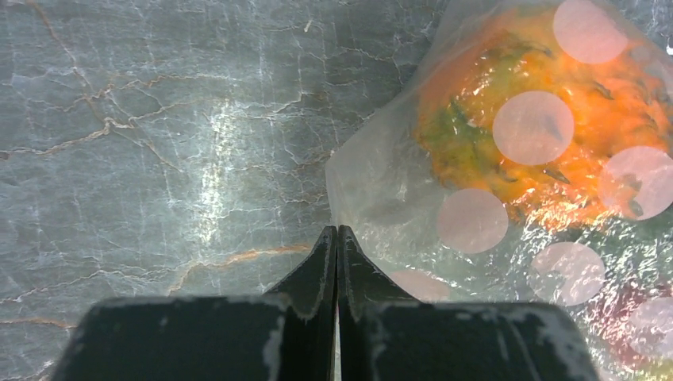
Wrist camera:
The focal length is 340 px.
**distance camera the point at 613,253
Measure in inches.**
5.1 in

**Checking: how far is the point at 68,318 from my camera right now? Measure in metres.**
0.210 m

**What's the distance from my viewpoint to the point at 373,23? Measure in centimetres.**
19.4 cm

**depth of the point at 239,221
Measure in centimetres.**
21.1 cm

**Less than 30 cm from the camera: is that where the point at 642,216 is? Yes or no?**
yes

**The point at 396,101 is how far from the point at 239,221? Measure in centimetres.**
12.0 cm

